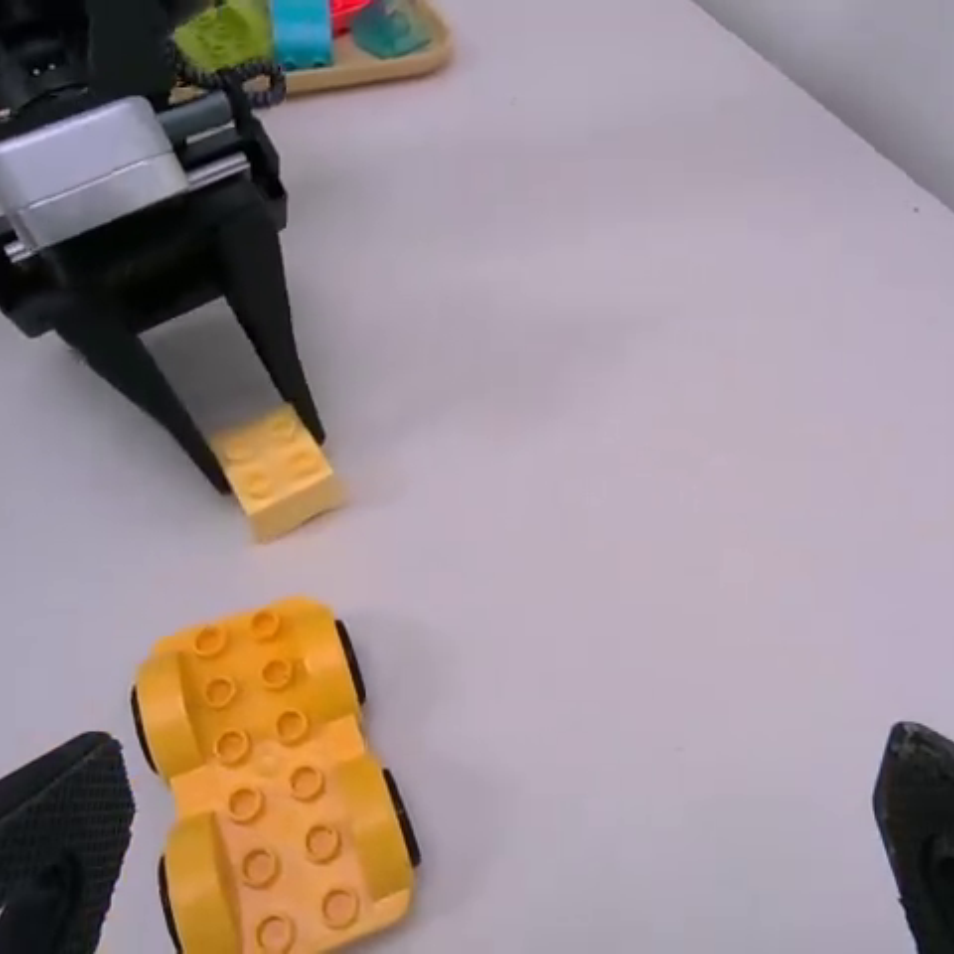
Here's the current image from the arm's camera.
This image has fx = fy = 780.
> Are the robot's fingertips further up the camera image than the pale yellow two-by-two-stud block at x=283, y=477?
No.
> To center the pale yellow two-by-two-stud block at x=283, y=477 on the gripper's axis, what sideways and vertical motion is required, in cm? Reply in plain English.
The alignment correction needed for the pale yellow two-by-two-stud block at x=283, y=477 in the gripper's own frame is 7.3 cm to the left and 3.9 cm down.
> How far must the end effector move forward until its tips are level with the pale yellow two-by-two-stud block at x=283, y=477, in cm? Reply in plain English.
The along-axis distance from the fingertips to the pale yellow two-by-two-stud block at x=283, y=477 works out to 16.7 cm.
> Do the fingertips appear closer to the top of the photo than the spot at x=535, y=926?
Yes.
